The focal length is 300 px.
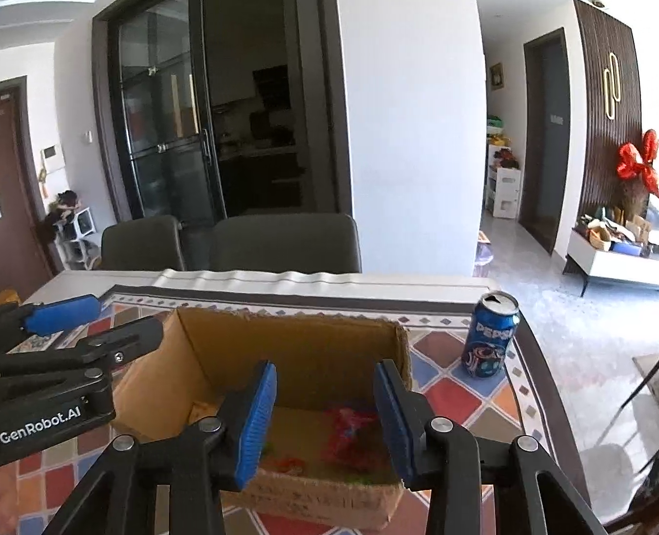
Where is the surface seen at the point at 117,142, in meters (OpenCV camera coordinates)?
(-1.352, -0.837, 1.458)

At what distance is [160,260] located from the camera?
828 mm

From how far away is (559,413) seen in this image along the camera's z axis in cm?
27.1

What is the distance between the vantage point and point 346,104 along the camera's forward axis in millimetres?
1121

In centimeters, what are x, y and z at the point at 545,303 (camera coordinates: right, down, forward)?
(142.8, 21.5, 160.9)

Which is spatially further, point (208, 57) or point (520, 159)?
point (520, 159)

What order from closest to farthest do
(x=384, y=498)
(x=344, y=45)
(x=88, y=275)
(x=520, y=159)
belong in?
(x=384, y=498) → (x=88, y=275) → (x=344, y=45) → (x=520, y=159)

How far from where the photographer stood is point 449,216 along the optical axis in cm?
127.5

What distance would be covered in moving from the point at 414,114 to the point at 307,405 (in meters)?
1.17

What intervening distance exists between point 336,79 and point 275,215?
2.563 feet

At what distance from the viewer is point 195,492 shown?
0.149 feet

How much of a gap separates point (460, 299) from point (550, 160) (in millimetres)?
2778

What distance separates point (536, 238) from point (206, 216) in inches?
116.79

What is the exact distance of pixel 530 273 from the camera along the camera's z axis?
1.97 metres

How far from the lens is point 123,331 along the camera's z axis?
0.371 feet

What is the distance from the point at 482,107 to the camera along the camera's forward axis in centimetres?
101.7

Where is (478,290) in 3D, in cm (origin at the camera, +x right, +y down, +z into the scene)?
(29.9, 4.2, 55.2)

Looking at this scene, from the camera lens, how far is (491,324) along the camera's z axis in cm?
31.5

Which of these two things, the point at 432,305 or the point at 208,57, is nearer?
the point at 432,305

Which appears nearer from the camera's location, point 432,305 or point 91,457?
point 91,457

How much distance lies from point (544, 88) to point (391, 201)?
8.696 ft

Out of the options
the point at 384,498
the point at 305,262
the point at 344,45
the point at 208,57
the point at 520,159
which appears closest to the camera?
the point at 384,498

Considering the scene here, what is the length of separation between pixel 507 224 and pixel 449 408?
3187mm
